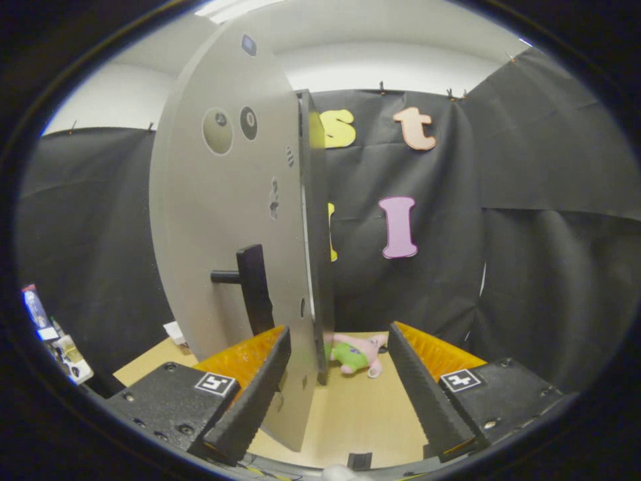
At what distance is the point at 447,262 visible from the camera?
845mm

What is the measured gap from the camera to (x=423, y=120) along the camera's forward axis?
0.785m

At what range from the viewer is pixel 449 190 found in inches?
32.16

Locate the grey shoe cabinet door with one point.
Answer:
[224,220]

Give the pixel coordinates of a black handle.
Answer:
(252, 287)

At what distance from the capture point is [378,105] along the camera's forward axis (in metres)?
0.845

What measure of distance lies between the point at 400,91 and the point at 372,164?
1.793ft

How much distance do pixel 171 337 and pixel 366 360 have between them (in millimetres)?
758

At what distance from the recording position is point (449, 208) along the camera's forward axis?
823 mm

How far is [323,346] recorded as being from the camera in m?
0.489

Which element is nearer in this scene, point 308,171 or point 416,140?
point 308,171

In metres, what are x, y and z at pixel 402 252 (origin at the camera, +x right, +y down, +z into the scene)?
(0.359, 0.059, 0.900)

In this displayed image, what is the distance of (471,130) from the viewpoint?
2.316 ft

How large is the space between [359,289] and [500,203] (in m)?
0.782

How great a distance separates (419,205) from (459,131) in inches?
20.11

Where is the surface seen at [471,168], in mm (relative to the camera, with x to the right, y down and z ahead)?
(693, -387, 757)

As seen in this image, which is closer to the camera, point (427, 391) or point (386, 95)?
point (427, 391)

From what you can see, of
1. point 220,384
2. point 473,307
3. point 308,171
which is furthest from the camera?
point 473,307

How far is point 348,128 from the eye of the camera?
88.1 centimetres

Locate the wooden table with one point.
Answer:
(364,414)
